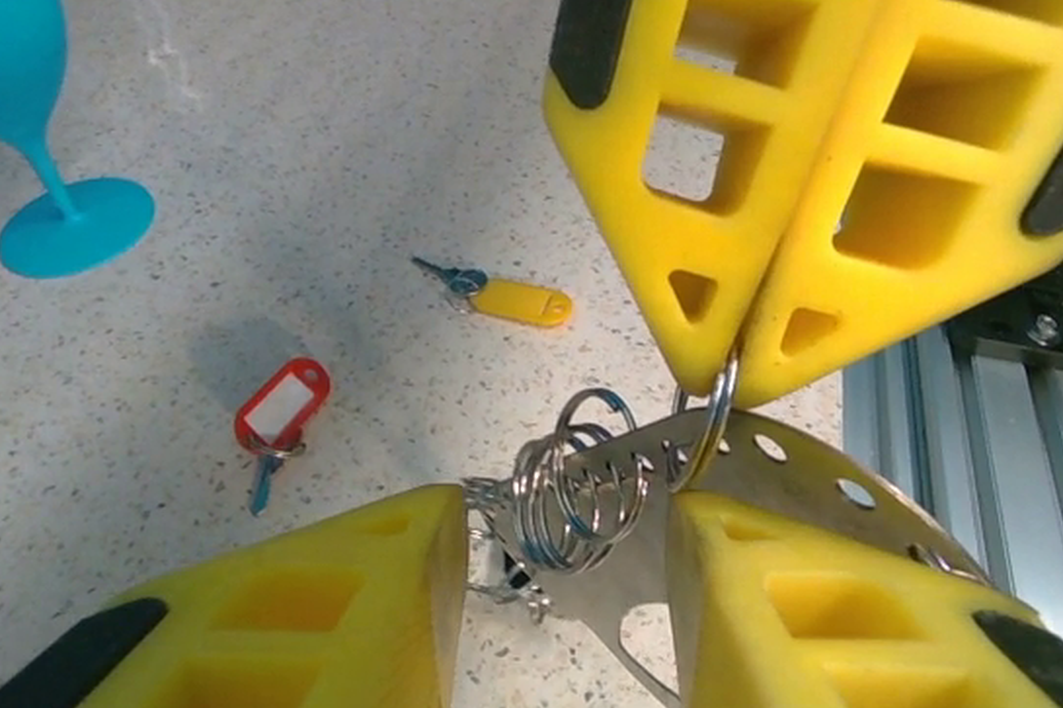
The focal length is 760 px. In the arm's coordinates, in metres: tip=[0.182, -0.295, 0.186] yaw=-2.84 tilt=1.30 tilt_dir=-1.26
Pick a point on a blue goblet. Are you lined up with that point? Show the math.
Blue goblet: pixel (10, 38)
Going straight down, the gripper lands: below the image
Gap right in the image ≈ -0.223 m
Gap up in the image ≈ 0.228 m
Image right, in the arm's axes = (cos(yaw), sin(yaw)) = (cos(-2.84), sin(-2.84)) = (-0.955, -0.297)
Image up, in the arm's axes = (-sin(yaw), cos(yaw)) = (0.297, -0.955)
Move = gap right × image right + gap up × image up = -0.223 × (-0.955, -0.297) + 0.228 × (0.297, -0.955) = (0.281, -0.152) m
Target = tip + move = (0.182, -0.295) + (0.281, -0.152) = (0.463, -0.447) m
Distance to move = √(0.281² + (-0.152)²) = 0.319 m
Lined up (within 0.02 m)? 0.319 ≥ 0.02, so no
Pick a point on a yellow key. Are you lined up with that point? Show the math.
Yellow key: pixel (513, 303)
Going straight down, the gripper lands: below the image
Gap right in the image ≈ -0.027 m
Gap up in the image ≈ 0.195 m
Image right, in the arm's axes = (cos(yaw), sin(yaw)) = (cos(-2.84), sin(-2.84)) = (-0.955, -0.297)
Image up, in the arm's axes = (-sin(yaw), cos(yaw)) = (0.297, -0.955)
Move = gap right × image right + gap up × image up = -0.027 × (-0.955, -0.297) + 0.195 × (0.297, -0.955) = (0.084, -0.178) m
Target = tip + move = (0.182, -0.295) + (0.084, -0.178) = (0.266, -0.473) m
Distance to move = √(0.084² + (-0.178)²) = 0.197 m
Lined up (within 0.02 m)? 0.197 ≥ 0.02, so no
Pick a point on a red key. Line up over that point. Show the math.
Red key: pixel (283, 408)
Going straight down, the gripper lands: below the image
Gap right in the image ≈ -0.114 m
Gap up in the image ≈ 0.131 m
Image right, in the arm's axes = (cos(yaw), sin(yaw)) = (cos(-2.84), sin(-2.84)) = (-0.955, -0.297)
Image up, in the arm's axes = (-sin(yaw), cos(yaw)) = (0.297, -0.955)
Move = gap right × image right + gap up × image up = -0.114 × (-0.955, -0.297) + 0.131 × (0.297, -0.955) = (0.148, -0.091) m
Target = tip + move = (0.182, -0.295) + (0.148, -0.091) = (0.330, -0.386) m
Distance to move = √(0.148² + (-0.091)²) = 0.174 m
Lined up before moving (within 0.02 m)? 0.174 ≥ 0.02, so no
